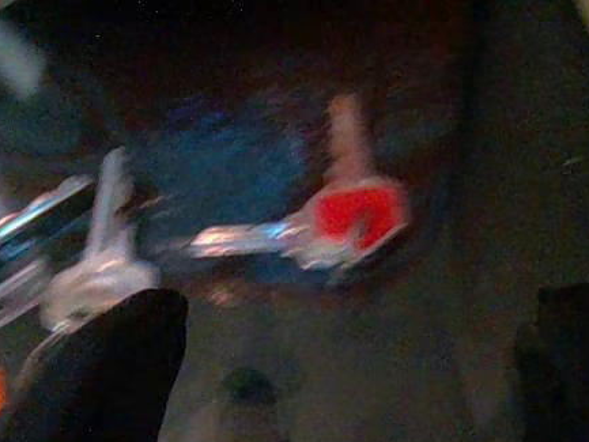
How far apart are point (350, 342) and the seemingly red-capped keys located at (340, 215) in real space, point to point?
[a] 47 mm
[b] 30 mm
b
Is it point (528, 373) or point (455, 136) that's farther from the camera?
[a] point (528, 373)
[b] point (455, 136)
b
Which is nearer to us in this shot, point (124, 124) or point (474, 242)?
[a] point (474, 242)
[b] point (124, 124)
a
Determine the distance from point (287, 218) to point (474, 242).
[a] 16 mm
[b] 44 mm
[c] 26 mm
b
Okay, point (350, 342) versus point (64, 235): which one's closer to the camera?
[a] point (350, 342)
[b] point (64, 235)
a
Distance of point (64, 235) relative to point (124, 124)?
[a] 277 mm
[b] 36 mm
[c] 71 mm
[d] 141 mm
b
